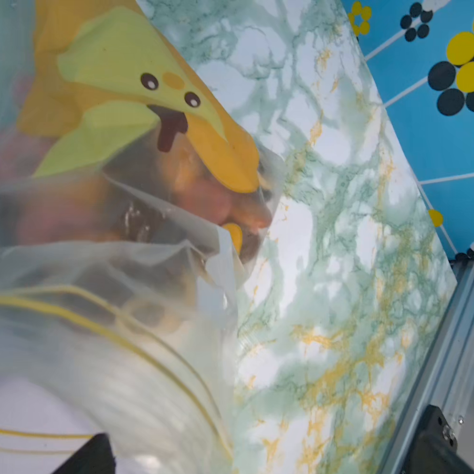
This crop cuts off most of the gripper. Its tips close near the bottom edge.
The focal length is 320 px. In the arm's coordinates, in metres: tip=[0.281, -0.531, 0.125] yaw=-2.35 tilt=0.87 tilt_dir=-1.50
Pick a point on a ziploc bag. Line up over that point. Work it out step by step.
Ziploc bag: at (103, 100)
Where the gripper would land: (141, 390)
Offset right in the picture ≈ -0.030 m
Offset up in the picture ≈ 0.144 m
Picture right, in the arm's axes = (cos(yaw), sin(yaw)) = (cos(-2.35), sin(-2.35)) = (-0.703, -0.711)
Picture up, in the arm's axes = (-sin(yaw), cos(yaw)) = (0.711, -0.703)
Move = offset right × picture right + offset up × picture up = -0.030 × (-0.703, -0.711) + 0.144 × (0.711, -0.703) = (0.123, -0.080) m
Target = tip + move = (0.281, -0.531) + (0.123, -0.080) = (0.404, -0.611) m
Distance to move = √(0.123² + (-0.080)²) = 0.147 m
Lined up to begin with (within 0.02 m)? 0.147 ≥ 0.02, so no
